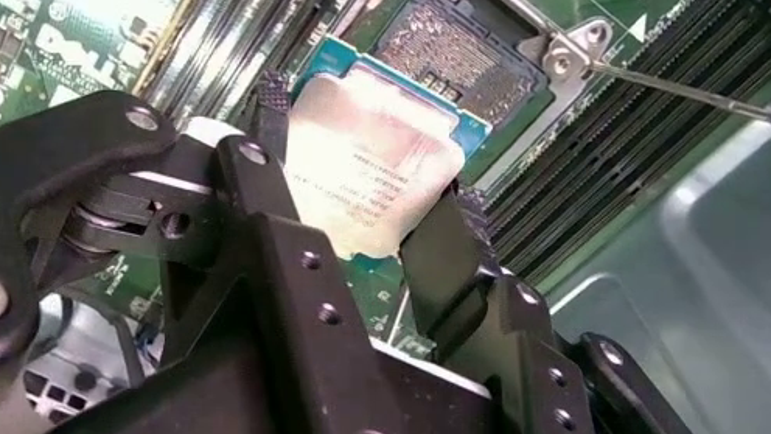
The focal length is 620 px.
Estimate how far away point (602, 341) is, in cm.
11.5
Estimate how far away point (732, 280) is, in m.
0.181
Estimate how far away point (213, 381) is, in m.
0.069
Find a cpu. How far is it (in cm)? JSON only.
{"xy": [375, 151], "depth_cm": 14.3}
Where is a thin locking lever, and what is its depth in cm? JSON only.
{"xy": [703, 95], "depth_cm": 14.7}
